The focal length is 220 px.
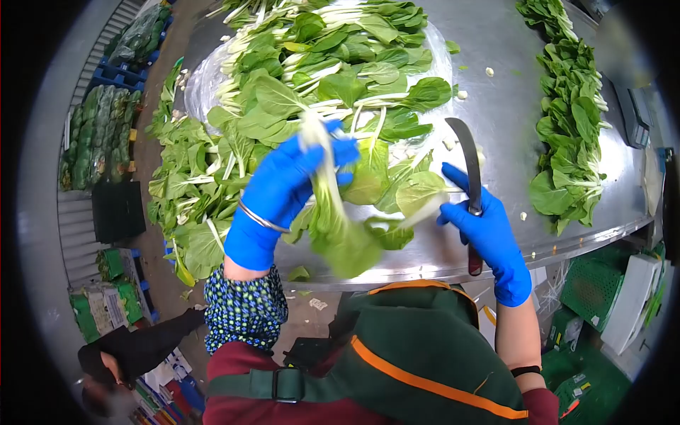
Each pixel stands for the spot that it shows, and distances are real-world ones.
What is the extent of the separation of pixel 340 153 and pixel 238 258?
15.5cm

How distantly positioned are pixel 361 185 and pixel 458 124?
0.255 m

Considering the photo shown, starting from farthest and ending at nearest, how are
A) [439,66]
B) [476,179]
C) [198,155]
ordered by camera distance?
[198,155]
[439,66]
[476,179]

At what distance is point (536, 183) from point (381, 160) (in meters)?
0.386

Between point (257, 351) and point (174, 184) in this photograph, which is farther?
point (174, 184)

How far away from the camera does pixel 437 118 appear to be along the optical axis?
0.388 meters

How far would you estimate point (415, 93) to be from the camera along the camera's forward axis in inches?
14.20

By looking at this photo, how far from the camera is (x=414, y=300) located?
35.5 centimetres

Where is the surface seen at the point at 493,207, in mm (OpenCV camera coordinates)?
(166, -3, 209)

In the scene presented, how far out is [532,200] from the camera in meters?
0.377

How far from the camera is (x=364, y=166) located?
41.3cm

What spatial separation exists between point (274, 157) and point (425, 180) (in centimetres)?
30.6

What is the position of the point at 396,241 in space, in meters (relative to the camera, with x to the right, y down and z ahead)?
(0.092, 0.059, 0.407)

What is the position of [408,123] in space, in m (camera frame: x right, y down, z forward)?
(0.124, -0.179, 0.414)

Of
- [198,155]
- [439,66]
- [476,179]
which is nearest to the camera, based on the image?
[476,179]

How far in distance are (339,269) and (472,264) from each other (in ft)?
0.645

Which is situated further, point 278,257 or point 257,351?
point 278,257

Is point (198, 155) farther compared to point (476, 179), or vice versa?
point (198, 155)

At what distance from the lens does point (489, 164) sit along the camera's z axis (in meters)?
0.396

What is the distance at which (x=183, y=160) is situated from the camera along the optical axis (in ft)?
1.505

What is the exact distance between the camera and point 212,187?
46.1 cm

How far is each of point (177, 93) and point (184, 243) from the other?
0.566 m

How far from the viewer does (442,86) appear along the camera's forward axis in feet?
1.175
